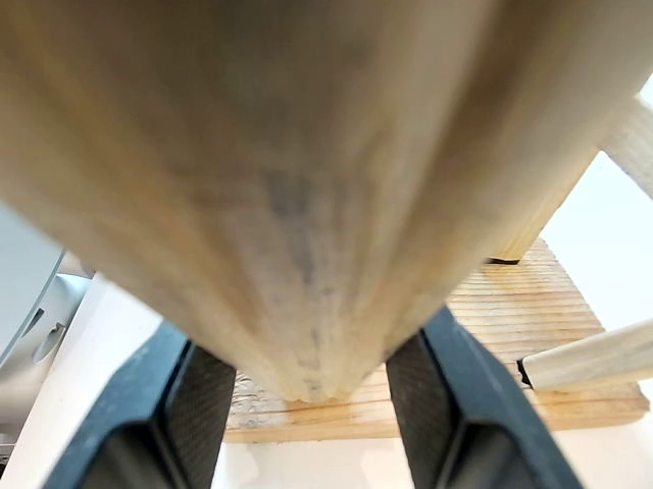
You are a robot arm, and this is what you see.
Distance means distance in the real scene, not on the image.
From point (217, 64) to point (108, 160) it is 1.8 cm.
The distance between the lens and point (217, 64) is 3.2 cm.
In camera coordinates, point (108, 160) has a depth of 3.7 cm.
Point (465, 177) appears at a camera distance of 4.1 cm.
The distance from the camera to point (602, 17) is 3.0 cm.
